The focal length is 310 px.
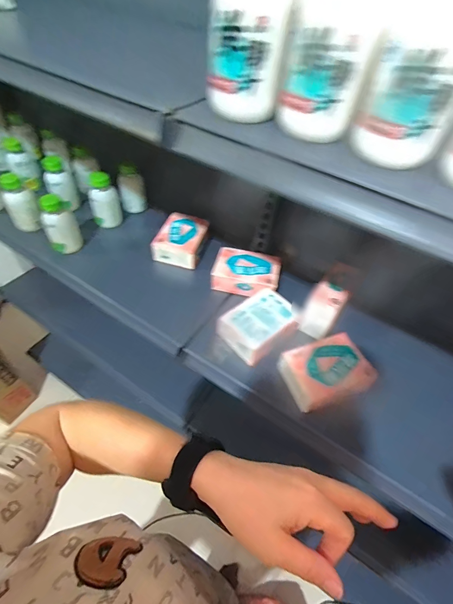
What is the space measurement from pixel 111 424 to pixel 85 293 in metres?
1.14

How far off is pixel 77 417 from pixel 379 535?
36.24 inches

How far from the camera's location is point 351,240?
671 millimetres

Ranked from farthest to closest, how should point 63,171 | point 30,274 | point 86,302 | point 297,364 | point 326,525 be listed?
point 86,302 → point 30,274 → point 63,171 → point 297,364 → point 326,525

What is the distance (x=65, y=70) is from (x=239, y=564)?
158.1cm

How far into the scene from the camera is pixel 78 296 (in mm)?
1318

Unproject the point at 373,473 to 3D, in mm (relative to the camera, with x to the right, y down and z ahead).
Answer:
(231, 270, 489)

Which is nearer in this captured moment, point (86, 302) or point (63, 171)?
point (63, 171)

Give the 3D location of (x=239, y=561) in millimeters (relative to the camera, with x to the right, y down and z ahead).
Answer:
(48, 969, 1157)

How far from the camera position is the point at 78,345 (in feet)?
4.59

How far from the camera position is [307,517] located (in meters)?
0.22

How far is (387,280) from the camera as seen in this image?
2.234 ft

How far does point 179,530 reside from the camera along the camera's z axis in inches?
44.81

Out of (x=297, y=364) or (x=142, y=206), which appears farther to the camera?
(x=142, y=206)

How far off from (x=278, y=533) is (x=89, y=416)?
204 mm

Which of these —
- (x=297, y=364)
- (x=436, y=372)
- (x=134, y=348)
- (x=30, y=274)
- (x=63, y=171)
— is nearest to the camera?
(x=297, y=364)

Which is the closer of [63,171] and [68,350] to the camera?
[63,171]

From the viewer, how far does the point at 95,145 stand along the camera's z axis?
2.555 ft

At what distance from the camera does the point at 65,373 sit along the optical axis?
55.77 inches

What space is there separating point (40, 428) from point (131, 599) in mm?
167

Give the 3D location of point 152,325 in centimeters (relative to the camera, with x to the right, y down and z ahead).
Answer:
(-23.6, 7.6, 99.7)

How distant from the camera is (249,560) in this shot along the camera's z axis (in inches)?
45.20

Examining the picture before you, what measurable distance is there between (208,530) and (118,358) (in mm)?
803
